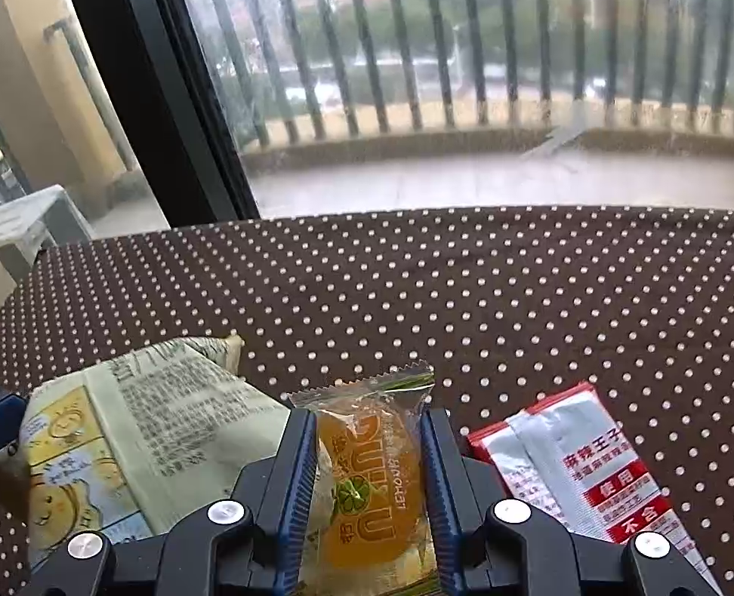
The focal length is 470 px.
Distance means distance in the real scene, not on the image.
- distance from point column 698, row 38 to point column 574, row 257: 369 mm
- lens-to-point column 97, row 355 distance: 259 mm
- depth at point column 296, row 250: 293 mm
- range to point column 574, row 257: 245 mm
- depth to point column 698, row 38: 349 mm
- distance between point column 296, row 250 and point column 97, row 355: 146 mm
